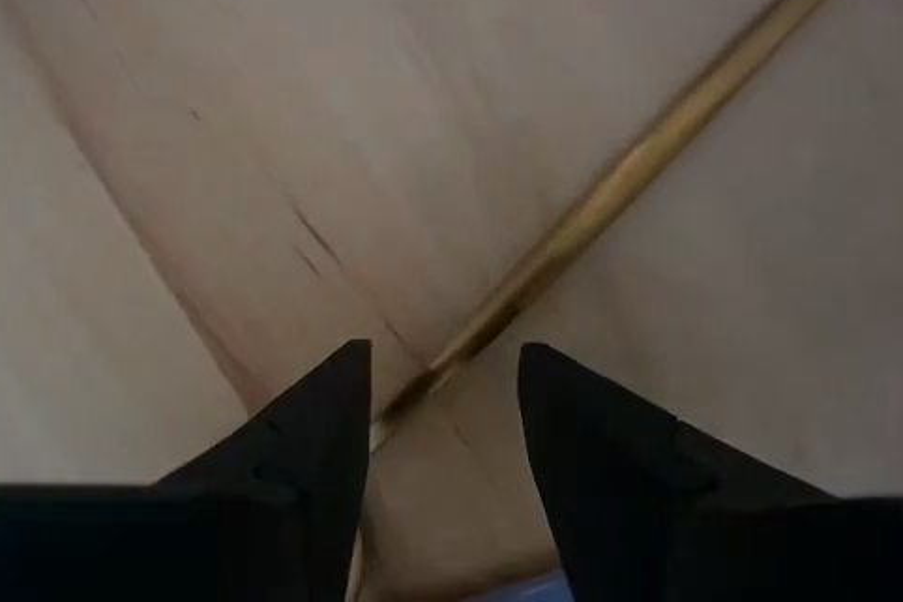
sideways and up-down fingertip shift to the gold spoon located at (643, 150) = right: 1.3 inches / up: 1.5 inches
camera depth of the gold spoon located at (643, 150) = 4.1 inches
